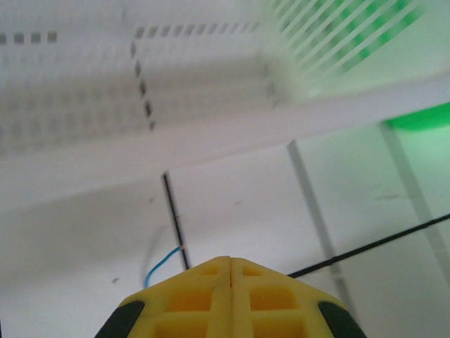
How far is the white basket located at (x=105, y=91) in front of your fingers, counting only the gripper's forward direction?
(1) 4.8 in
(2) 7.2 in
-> (1) 4.8 in
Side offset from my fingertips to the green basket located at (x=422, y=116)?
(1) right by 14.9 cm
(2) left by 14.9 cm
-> (1) right by 14.9 cm
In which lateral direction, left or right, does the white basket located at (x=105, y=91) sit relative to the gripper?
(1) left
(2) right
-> (1) left
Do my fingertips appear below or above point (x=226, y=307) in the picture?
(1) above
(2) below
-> (1) above
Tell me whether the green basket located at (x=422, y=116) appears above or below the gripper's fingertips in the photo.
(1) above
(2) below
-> (1) above
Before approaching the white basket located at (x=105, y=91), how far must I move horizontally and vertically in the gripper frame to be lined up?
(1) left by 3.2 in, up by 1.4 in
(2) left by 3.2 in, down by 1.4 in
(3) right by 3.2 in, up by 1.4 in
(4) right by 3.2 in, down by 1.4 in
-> (1) left by 3.2 in, up by 1.4 in
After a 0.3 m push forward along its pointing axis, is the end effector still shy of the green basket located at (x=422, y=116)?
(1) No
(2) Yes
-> (1) No
